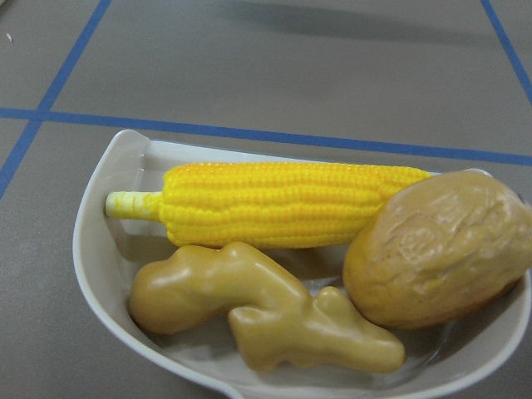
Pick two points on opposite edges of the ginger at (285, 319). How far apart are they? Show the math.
Actual span ≈ 13.2 cm
Edges: (142, 268), (403, 362)
Span in the image = √((403 − 142)² + (362 − 268)²) = 277 px
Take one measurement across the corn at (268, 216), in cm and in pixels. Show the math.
Actual span ≈ 4.5 cm
Edges: (268, 162), (268, 248)
Span in the image = 248 − 162 = 86 px
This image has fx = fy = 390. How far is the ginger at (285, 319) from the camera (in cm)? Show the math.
Depth = focal length × actual span ÷ span in the image = 390 × 13.2 ÷ 277 = 18.6 cm
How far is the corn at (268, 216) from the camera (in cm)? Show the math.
Depth = focal length × actual span ÷ span in the image = 390 × 4.5 ÷ 86 = 20.4 cm
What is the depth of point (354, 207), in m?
0.20
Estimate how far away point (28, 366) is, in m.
0.19
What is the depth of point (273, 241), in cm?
20.1
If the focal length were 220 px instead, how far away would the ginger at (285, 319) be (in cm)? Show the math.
Depth = focal length × actual span ÷ span in the image = 220 × 13.2 ÷ 277 = 10.5 cm
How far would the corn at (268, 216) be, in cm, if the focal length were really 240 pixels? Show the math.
Depth = focal length × actual span ÷ span in the image = 240 × 4.5 ÷ 86 = 12.6 cm
